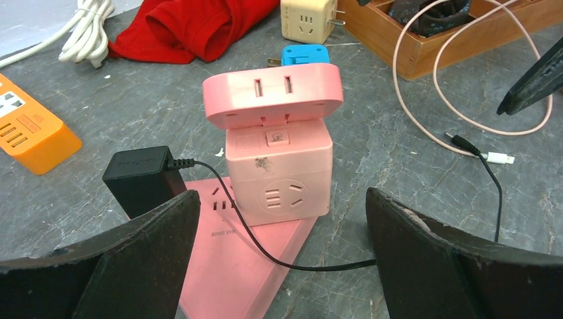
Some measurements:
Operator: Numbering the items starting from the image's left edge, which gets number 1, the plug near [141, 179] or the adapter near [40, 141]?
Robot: the adapter
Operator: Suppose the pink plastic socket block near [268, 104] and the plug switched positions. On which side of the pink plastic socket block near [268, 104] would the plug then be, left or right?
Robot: right
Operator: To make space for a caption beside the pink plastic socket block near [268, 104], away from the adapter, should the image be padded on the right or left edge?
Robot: right
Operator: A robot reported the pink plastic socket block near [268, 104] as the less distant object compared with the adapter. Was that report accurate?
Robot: yes
